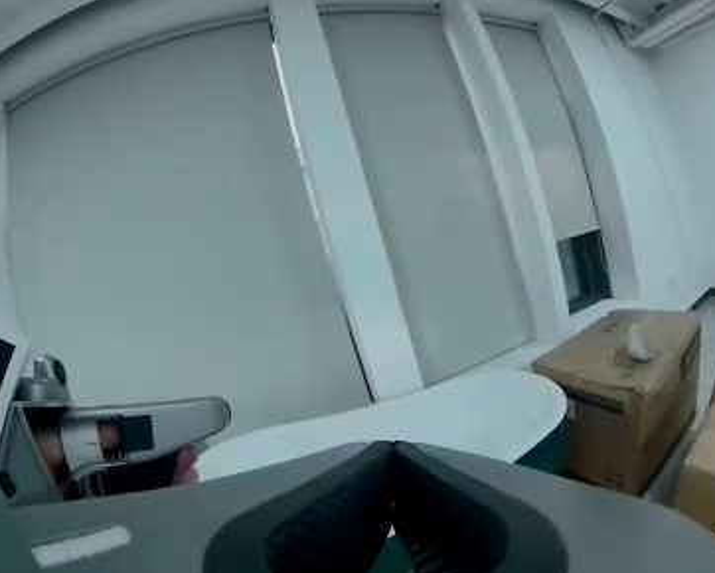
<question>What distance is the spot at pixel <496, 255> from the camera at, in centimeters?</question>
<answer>157.4cm</answer>
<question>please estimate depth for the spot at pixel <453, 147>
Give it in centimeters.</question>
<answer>152.0cm</answer>
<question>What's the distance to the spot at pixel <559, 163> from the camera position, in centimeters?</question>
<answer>171.0cm</answer>
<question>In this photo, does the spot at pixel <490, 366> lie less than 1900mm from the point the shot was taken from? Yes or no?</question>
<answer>yes</answer>
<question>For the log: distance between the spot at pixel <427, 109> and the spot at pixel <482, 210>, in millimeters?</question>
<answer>653mm</answer>
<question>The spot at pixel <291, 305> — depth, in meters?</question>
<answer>1.334m</answer>
